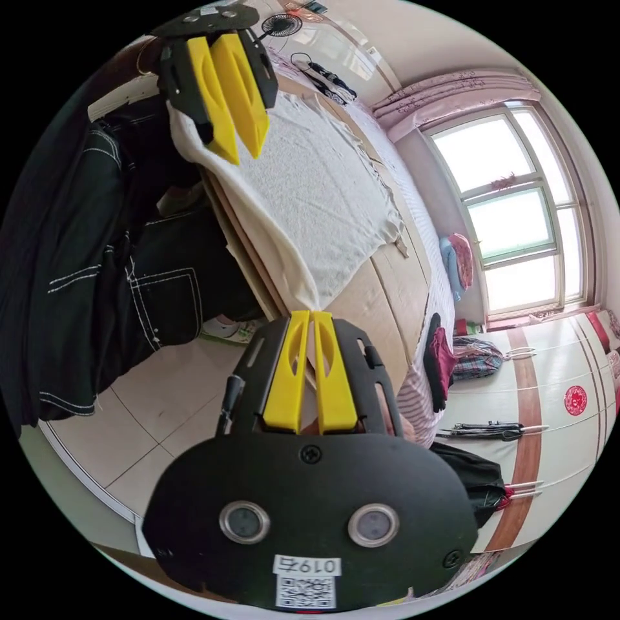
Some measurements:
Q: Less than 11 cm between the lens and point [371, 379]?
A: Yes.
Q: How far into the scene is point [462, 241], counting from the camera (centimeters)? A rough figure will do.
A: 145
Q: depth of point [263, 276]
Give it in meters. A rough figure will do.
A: 0.20
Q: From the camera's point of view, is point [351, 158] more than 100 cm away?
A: No.
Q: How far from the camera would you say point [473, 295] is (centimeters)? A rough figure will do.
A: 191
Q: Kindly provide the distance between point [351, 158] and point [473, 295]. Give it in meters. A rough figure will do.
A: 2.59
